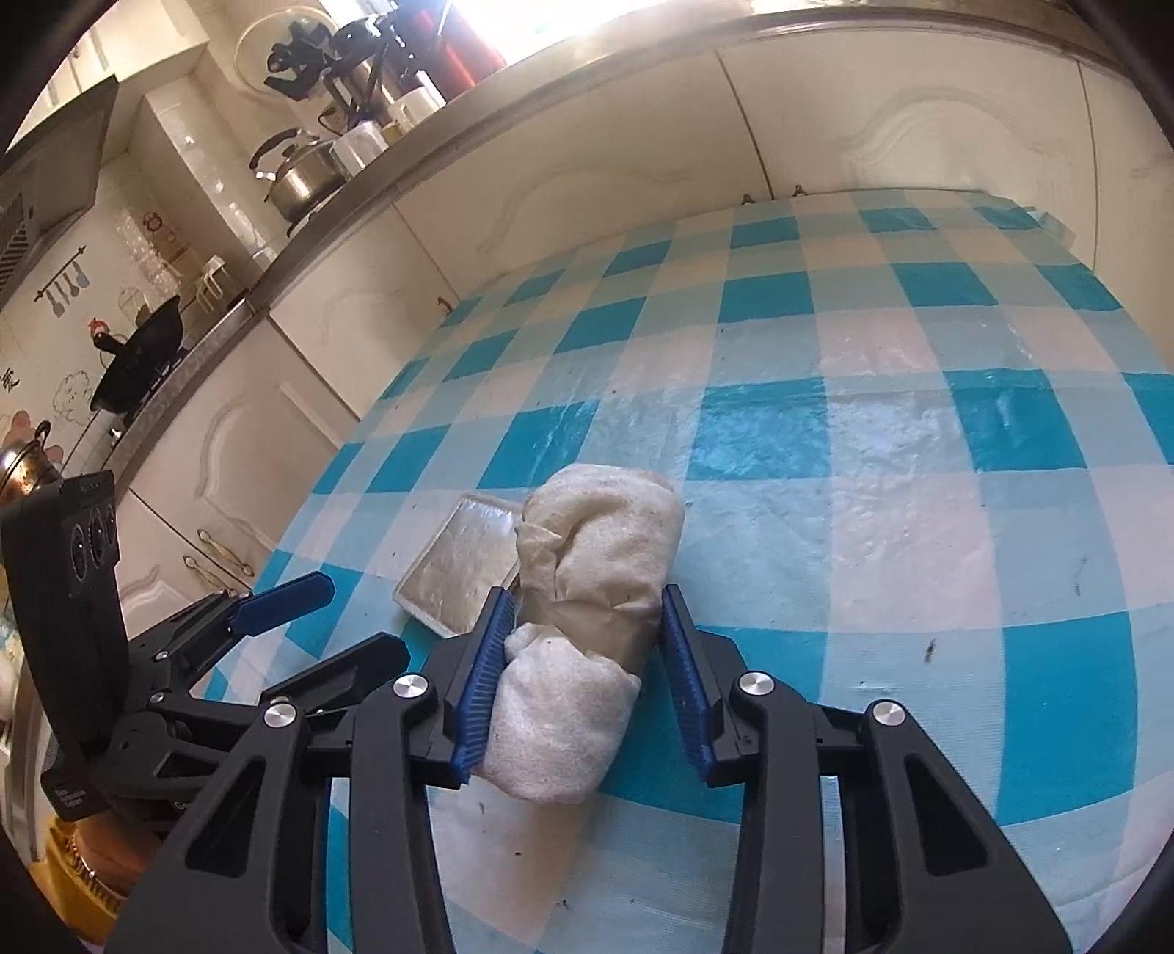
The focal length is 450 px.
Q1. i wonder if the white rag near (x=596, y=531) is wider than 70mm
Options: Yes | No
A1. No

Q2. Depth-wise, which is further back, the blue checked cloth or the white tissue near (x=564, y=704)?
Options: the blue checked cloth | the white tissue
A2. the blue checked cloth

